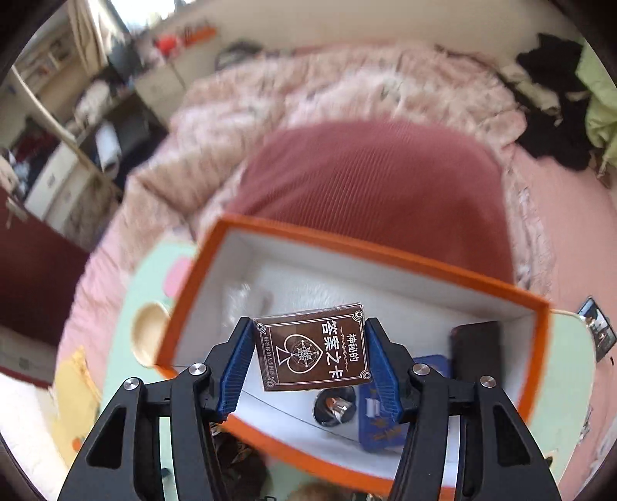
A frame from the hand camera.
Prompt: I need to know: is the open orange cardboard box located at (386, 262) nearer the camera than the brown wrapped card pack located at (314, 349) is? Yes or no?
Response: No.

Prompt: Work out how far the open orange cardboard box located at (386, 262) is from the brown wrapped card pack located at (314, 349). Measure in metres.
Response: 0.071 m.

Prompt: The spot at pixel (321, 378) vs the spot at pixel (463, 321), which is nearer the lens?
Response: The spot at pixel (321, 378).

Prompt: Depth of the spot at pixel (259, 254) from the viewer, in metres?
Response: 0.218 m.

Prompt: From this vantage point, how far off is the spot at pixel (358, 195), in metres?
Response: 0.183 m.

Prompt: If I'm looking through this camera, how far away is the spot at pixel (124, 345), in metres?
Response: 0.232 m.

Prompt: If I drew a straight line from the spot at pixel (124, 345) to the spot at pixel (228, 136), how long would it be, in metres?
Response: 0.452 m.

